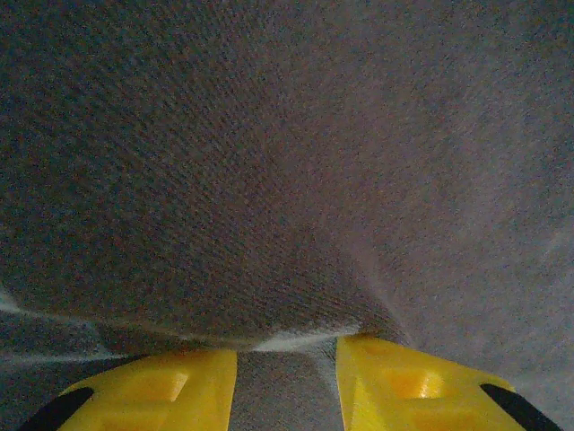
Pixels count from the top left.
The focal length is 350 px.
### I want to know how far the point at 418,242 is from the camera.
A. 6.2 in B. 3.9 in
B. 3.9 in

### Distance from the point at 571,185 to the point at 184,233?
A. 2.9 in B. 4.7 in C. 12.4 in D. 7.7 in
B. 4.7 in

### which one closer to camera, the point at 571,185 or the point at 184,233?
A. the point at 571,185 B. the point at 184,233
B. the point at 184,233

